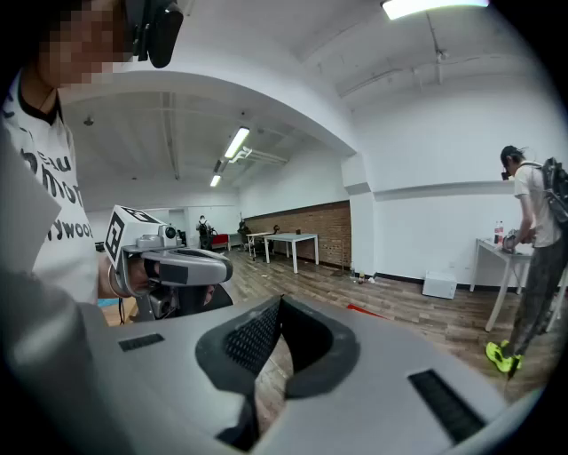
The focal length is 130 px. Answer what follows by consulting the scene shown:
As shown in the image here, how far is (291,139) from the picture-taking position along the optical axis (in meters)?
2.94

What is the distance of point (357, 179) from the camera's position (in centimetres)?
191.8

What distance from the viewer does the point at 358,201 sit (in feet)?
6.83

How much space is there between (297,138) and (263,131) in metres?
1.01

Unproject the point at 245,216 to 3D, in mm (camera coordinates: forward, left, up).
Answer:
(5793, 1677, 554)

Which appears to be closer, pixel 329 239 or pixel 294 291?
pixel 294 291

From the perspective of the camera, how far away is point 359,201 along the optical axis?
6.789ft

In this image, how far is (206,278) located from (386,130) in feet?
9.02

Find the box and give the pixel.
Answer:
(366, 311)

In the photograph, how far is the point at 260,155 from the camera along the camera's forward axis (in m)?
3.00

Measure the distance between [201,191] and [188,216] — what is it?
1198mm

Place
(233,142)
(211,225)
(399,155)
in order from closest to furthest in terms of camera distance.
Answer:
(399,155) < (233,142) < (211,225)

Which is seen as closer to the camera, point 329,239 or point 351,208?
point 351,208

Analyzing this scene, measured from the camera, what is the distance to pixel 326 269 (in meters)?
2.70

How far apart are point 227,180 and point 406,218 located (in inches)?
239.48

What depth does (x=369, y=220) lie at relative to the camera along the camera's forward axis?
197.1 centimetres

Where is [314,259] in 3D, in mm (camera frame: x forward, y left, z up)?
(3191, -769, -761)

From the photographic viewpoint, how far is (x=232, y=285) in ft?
7.39
